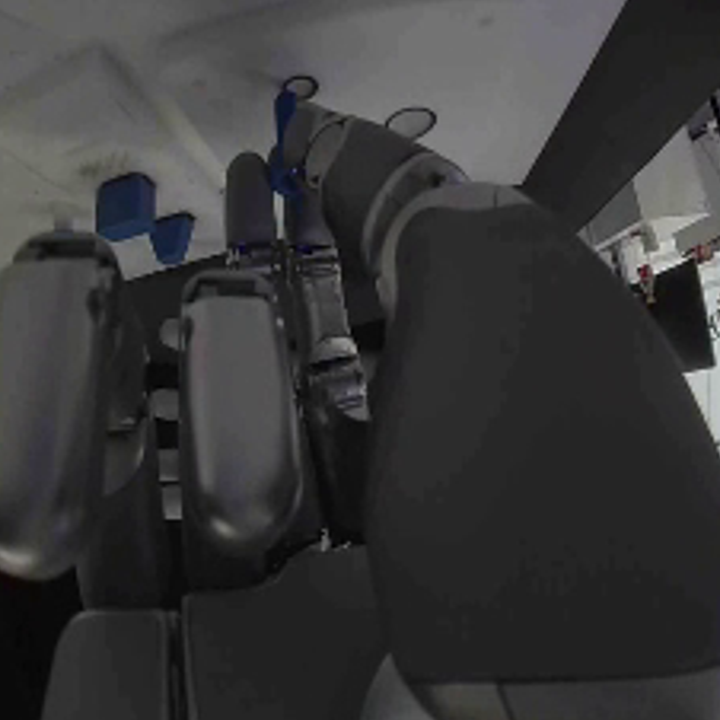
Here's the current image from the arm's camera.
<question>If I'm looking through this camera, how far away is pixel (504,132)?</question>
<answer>Approx. 184 millimeters</answer>
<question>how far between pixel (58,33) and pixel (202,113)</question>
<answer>Approx. 54 millimeters</answer>
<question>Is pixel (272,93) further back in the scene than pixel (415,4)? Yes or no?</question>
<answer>Yes</answer>
